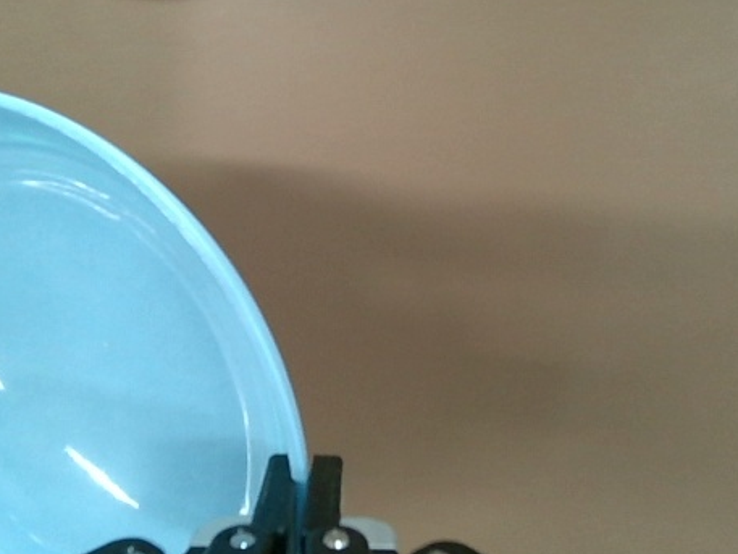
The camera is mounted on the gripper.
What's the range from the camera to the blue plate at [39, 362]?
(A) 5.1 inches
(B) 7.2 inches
(B) 7.2 inches
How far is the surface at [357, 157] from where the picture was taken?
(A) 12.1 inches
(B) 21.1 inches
(A) 12.1 inches
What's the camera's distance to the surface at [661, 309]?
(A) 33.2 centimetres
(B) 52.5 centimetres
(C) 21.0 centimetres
(A) 33.2 centimetres
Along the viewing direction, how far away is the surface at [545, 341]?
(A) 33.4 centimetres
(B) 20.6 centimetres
(A) 33.4 centimetres
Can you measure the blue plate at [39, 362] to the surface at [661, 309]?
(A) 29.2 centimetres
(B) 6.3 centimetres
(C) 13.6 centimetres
(A) 29.2 centimetres
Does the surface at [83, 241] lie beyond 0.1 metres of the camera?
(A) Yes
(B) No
(A) Yes
